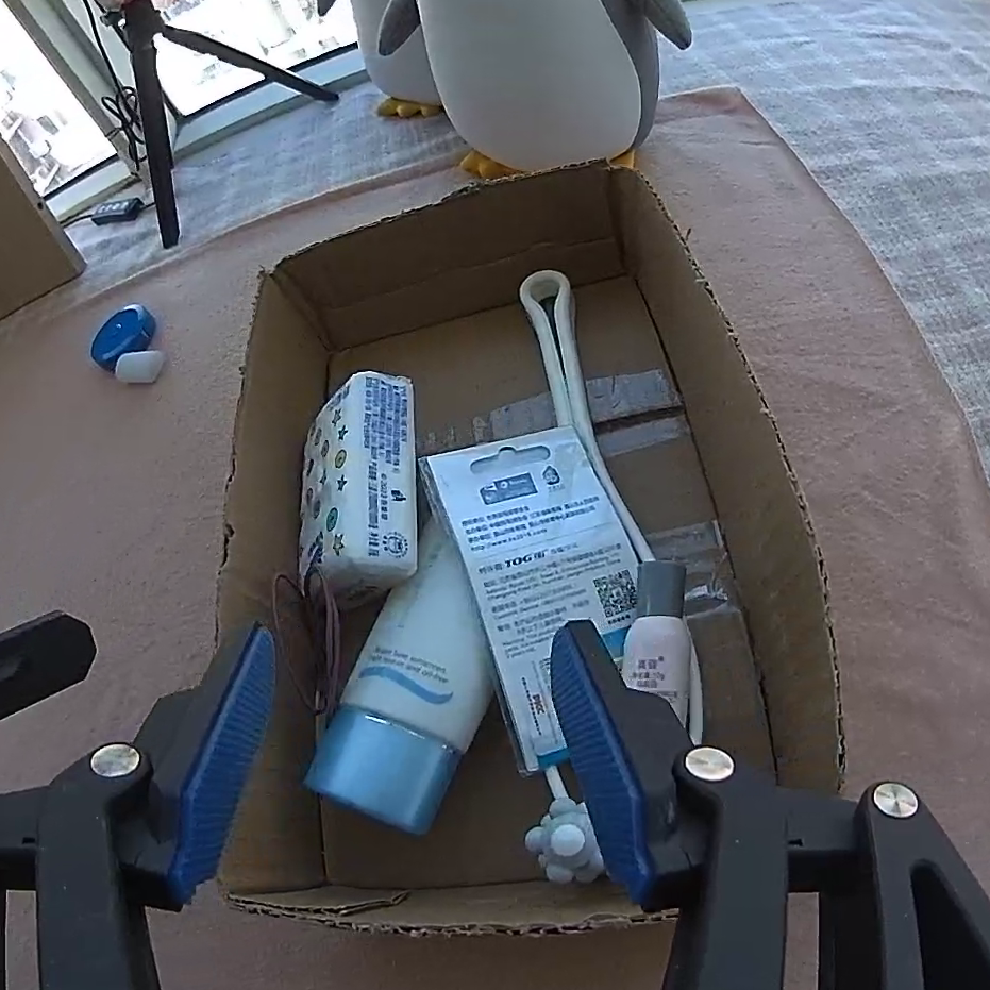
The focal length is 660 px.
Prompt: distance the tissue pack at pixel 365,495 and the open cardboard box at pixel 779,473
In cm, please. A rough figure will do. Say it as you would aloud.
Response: Thirteen centimetres

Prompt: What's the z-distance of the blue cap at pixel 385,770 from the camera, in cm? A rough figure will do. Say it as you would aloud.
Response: Eighteen centimetres

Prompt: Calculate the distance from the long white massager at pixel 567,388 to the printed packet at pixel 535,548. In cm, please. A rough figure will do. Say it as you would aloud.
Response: Eight centimetres

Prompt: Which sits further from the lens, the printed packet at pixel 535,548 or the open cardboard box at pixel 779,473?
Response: The printed packet

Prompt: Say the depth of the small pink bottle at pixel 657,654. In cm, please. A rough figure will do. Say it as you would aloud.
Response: Seventeen centimetres

